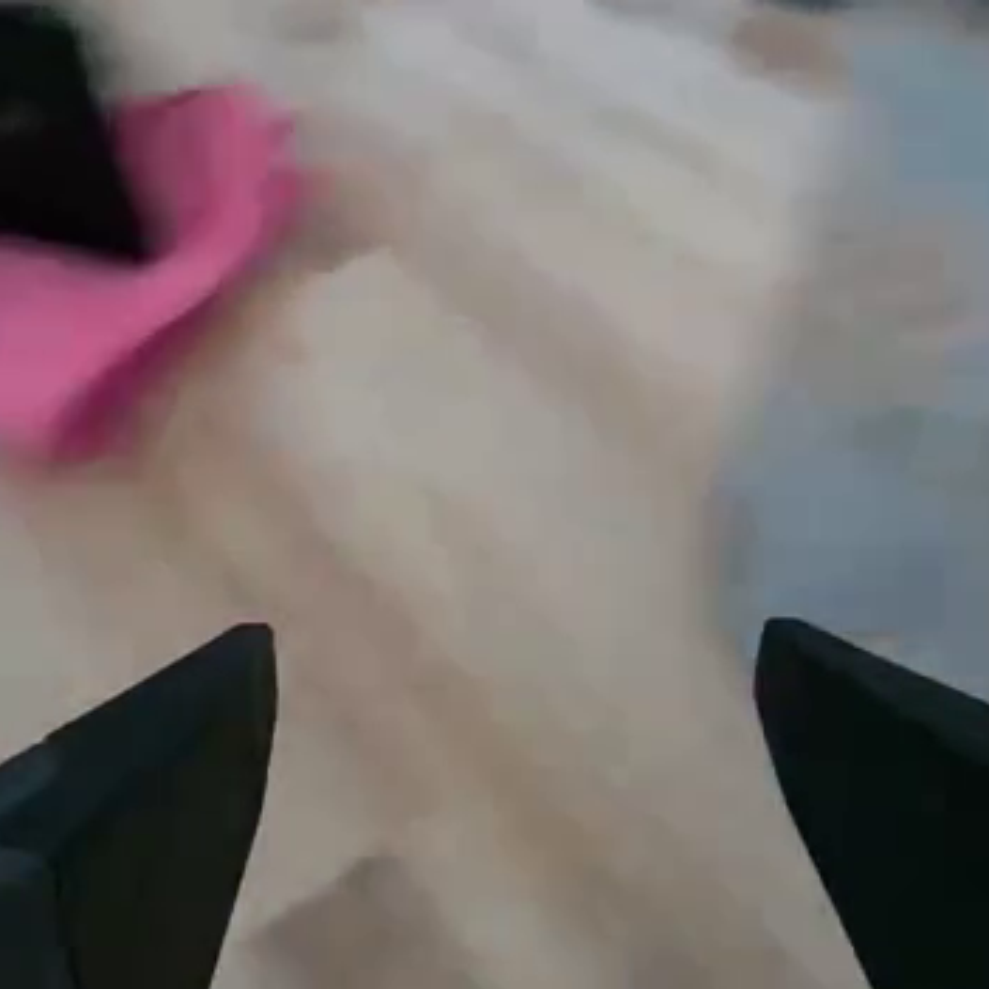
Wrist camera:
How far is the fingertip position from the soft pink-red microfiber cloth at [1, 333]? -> 19.7 centimetres, roughly.
